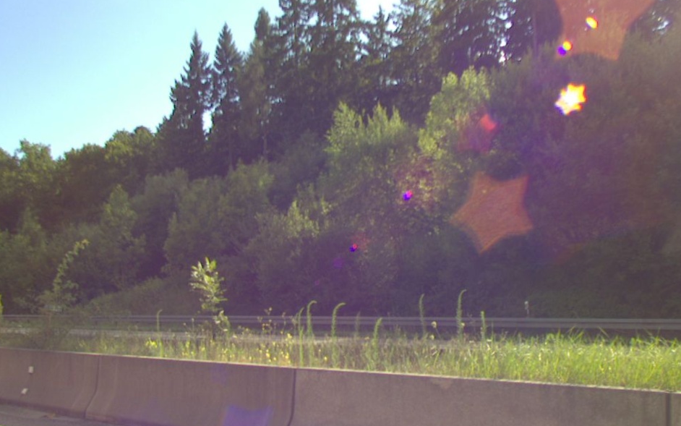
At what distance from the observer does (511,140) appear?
28.4m

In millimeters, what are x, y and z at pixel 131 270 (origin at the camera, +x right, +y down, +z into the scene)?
(-14128, 3711, 47594)

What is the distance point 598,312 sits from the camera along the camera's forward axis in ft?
87.6

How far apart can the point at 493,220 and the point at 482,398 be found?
22253 millimetres

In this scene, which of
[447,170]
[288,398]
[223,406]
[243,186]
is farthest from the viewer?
[243,186]

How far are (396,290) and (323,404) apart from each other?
26766mm

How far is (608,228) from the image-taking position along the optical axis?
25.9 m

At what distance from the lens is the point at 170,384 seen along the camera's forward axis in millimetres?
8342

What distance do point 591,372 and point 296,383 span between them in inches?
112

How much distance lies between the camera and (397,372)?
22.9 ft

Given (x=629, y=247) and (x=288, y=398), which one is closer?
(x=288, y=398)

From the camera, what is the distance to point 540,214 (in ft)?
88.3

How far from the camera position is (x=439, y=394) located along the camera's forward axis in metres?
6.20

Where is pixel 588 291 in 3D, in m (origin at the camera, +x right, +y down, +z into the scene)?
(9.35, 2.92, 27.99)

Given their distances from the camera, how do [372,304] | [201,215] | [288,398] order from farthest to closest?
[201,215] → [372,304] → [288,398]

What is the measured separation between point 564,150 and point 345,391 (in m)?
21.0

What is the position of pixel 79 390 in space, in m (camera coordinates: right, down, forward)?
(-3.55, 2.34, 9.41)

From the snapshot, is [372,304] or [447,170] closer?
[447,170]

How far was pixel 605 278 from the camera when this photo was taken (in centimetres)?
2817

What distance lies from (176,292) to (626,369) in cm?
4078

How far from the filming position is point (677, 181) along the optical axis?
24.3 m

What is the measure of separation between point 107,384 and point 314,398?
3.51 metres

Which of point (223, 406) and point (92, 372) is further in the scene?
point (92, 372)
